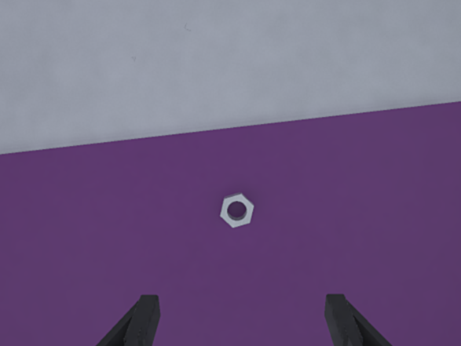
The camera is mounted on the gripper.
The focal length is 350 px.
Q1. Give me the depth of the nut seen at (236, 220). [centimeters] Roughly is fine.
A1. around 19 centimeters

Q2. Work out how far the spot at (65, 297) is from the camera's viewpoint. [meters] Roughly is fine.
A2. around 0.20 meters

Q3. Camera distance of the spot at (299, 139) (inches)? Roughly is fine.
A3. around 8 inches

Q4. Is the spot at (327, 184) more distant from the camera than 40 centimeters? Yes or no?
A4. no

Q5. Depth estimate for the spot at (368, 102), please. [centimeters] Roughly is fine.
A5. around 19 centimeters

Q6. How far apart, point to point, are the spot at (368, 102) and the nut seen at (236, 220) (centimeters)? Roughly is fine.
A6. around 10 centimeters

